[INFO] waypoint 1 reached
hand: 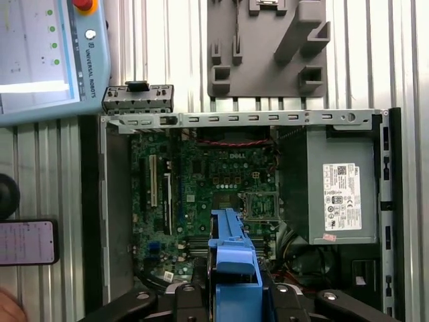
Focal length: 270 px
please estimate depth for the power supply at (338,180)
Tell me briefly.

Looks like 30.6 cm.

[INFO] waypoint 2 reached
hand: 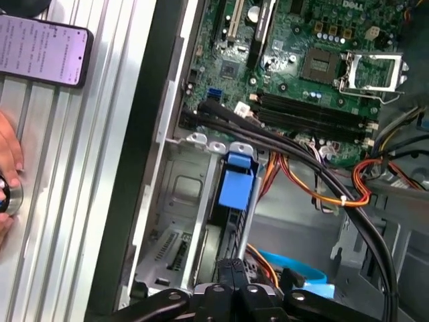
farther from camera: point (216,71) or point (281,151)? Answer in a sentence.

Point (216,71) is the farther one.

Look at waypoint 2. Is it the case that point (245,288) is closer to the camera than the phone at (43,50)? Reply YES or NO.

YES

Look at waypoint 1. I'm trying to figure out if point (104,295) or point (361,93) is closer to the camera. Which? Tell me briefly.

point (104,295)

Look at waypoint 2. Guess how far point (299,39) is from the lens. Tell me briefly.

Looks like 33.2 cm.

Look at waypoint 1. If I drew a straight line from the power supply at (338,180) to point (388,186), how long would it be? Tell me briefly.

About 5.4 cm apart.

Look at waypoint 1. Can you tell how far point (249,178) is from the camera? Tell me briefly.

Somewhere near 44.7 cm.

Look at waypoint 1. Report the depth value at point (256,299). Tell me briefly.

About 11.2 cm.

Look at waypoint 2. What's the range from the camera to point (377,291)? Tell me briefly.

Depth: 26.1 cm.

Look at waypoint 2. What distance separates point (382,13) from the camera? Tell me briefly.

About 32.8 cm from the camera.

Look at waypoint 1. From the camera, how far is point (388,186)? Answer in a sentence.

That's 29.5 cm.

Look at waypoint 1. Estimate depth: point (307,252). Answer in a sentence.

The camera is 45.2 cm from point (307,252).

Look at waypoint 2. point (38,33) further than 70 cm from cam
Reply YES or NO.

NO

